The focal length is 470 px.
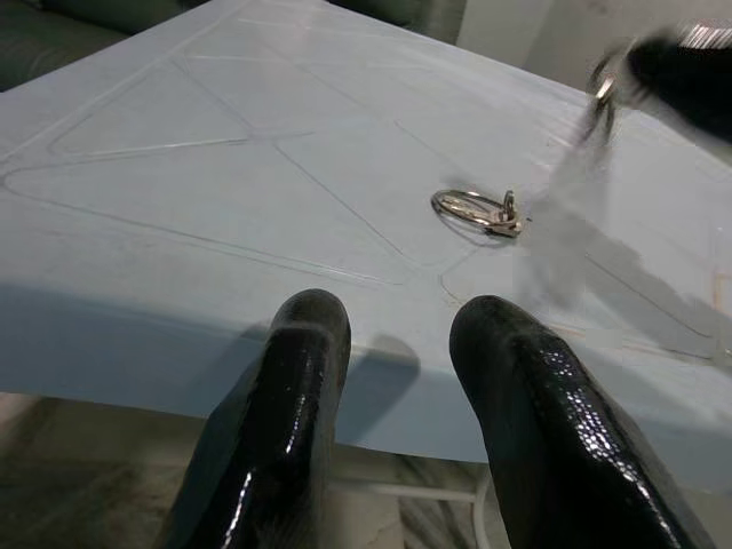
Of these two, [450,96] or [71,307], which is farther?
[450,96]

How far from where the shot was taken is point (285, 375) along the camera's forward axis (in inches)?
2.60

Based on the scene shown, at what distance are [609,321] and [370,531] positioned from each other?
2.582 ft

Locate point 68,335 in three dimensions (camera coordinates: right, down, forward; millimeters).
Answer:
(-77, 15, 117)

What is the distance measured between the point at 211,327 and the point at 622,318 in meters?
0.166

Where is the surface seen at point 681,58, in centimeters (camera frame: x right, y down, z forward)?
(10.5, -7.4, 15.7)

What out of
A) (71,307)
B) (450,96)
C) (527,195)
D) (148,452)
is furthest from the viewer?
(148,452)

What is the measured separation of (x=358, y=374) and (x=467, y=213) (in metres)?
0.121

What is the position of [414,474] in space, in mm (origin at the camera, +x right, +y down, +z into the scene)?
(86, 393, 920)

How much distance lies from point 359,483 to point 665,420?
31.68 inches

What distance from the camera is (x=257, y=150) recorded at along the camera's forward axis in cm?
21.7

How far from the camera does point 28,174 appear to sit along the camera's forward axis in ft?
0.487

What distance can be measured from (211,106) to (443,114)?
206 mm

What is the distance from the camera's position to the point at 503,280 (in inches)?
7.48

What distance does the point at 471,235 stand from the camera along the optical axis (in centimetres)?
21.3

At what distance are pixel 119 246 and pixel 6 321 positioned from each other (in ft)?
0.109

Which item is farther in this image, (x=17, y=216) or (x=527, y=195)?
(x=527, y=195)

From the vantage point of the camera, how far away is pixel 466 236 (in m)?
0.210

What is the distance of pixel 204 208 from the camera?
0.539 ft

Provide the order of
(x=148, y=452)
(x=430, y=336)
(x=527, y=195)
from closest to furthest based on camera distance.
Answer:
(x=430, y=336) → (x=527, y=195) → (x=148, y=452)

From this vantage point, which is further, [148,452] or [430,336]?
[148,452]

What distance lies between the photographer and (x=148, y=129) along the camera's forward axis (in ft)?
0.657

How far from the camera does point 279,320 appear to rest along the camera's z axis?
8.4 cm
